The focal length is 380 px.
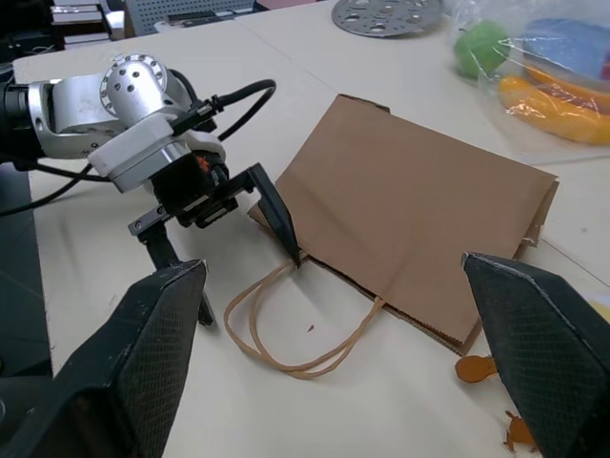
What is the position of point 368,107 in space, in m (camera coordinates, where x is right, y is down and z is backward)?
(0.066, -0.117, -0.362)

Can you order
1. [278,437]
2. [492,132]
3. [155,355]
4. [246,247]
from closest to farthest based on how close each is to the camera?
[155,355] < [278,437] < [246,247] < [492,132]

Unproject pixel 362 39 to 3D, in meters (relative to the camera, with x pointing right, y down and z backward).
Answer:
(0.108, -0.326, -0.644)

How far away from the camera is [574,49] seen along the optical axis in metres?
0.470

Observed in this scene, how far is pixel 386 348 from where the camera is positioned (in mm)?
262

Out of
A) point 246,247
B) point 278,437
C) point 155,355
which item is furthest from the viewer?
point 246,247

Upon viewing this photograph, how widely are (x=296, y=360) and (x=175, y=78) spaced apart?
21.9 centimetres

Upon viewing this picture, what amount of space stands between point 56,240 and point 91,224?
0.031 metres

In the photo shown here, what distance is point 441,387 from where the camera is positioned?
0.800 ft

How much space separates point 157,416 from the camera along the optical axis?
0.069 meters

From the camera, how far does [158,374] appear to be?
70mm

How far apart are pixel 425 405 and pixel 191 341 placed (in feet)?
0.655

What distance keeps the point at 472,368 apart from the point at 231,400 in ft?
0.505

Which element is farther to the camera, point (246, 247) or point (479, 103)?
point (479, 103)

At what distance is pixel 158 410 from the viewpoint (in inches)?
2.72

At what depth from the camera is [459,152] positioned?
0.323m

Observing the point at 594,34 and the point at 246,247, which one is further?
the point at 594,34

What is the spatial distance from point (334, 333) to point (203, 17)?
1110 mm

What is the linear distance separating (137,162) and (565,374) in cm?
19.2

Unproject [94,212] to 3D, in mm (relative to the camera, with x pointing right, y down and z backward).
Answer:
(-194, -16, -353)

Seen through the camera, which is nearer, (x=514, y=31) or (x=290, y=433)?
(x=290, y=433)

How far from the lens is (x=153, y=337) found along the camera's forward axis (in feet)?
0.225

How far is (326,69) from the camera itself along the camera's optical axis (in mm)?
565
